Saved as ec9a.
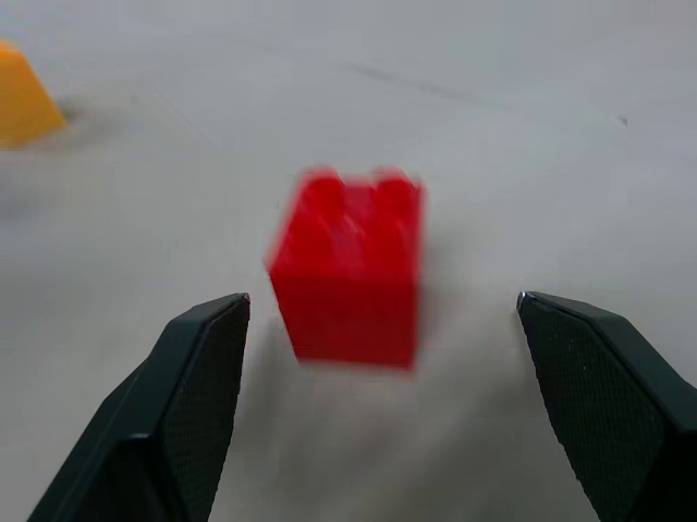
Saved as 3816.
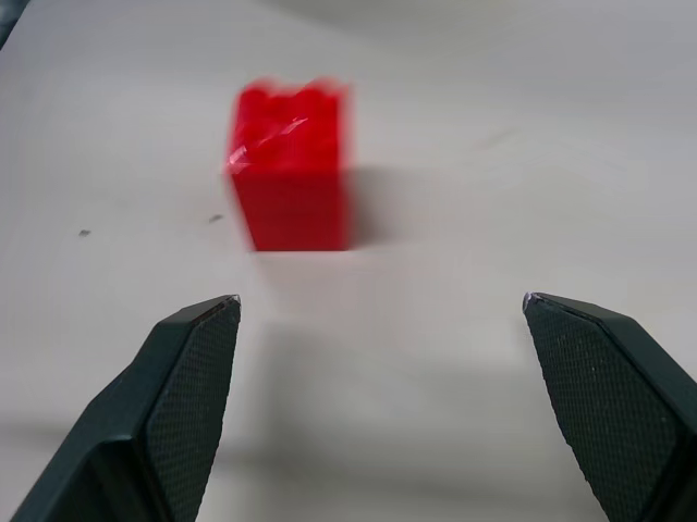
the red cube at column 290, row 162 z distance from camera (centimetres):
10
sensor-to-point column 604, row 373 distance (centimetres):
7
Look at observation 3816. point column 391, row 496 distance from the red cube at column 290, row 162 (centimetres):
8
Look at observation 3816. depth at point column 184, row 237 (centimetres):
13
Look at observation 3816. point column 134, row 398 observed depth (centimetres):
6
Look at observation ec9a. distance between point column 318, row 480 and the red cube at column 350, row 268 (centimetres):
5
